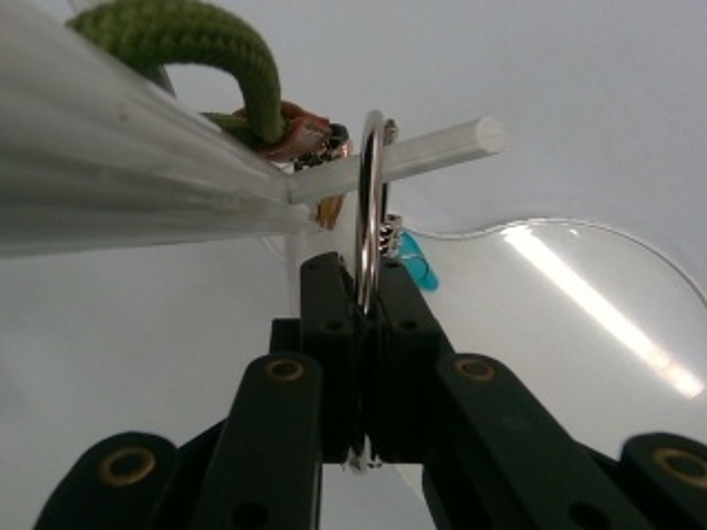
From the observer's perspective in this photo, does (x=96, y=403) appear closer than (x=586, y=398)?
No

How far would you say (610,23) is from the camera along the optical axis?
0.24m

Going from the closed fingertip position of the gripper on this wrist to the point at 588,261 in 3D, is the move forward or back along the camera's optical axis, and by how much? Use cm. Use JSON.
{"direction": "forward", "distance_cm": 12.8}

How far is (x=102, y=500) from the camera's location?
0.153 feet

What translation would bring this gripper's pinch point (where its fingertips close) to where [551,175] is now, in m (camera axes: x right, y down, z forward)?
(0.099, -0.051, 0.134)

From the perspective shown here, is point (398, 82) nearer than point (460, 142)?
No

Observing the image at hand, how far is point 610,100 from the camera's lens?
0.794ft

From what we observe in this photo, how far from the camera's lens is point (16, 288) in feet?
0.88

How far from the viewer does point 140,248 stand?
261 mm

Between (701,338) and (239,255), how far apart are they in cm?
22.9

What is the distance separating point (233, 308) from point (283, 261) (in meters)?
0.04

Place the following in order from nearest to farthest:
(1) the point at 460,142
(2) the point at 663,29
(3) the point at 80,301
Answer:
(1) the point at 460,142 → (2) the point at 663,29 → (3) the point at 80,301

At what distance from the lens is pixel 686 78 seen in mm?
240

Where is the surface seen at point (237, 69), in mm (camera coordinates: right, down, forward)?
(-18, -30, 72)

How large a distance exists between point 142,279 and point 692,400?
0.935ft

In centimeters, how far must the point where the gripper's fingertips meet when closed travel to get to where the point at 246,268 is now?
15.7

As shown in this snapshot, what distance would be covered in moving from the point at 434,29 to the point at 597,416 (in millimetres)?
206

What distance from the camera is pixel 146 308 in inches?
10.38

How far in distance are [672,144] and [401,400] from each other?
0.23 metres

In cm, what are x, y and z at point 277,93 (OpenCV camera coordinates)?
(-1.4, -3.2, 8.9)

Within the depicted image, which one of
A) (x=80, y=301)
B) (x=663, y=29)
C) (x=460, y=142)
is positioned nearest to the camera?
(x=460, y=142)

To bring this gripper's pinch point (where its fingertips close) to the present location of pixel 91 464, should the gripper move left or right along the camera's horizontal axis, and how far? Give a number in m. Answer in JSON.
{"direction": "left", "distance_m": 0.027}

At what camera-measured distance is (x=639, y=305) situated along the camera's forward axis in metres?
0.24

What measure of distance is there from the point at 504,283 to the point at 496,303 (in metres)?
0.01

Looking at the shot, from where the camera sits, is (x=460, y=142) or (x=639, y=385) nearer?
(x=460, y=142)

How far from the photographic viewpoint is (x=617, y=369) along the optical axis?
0.24 meters

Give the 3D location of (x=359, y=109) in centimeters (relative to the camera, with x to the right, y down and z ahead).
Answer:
(0.2, -8.0, 24.8)
